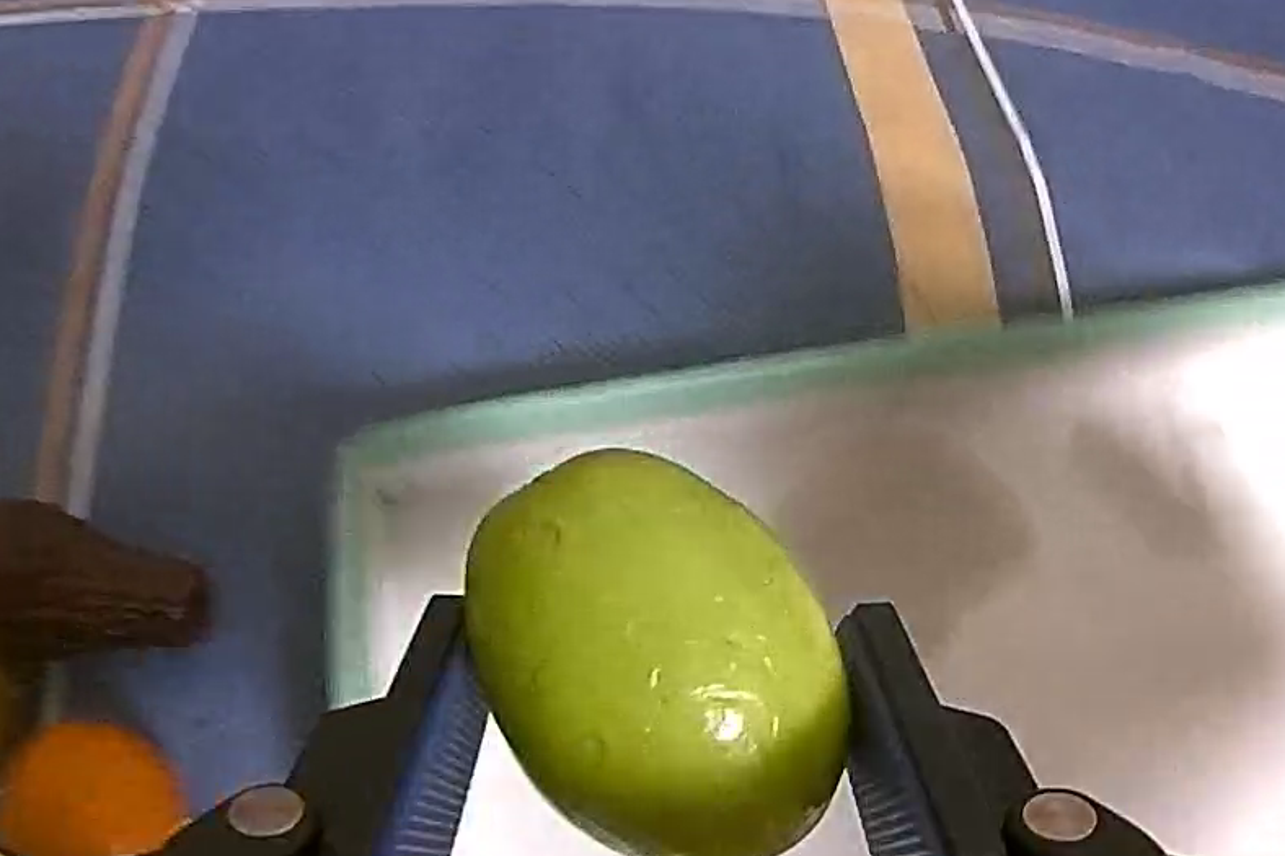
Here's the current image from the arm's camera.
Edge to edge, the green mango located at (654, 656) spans 3.4 centimetres.
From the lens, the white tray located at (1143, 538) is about 20.6 centimetres away.
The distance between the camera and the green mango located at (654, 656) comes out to 9.0 centimetres.
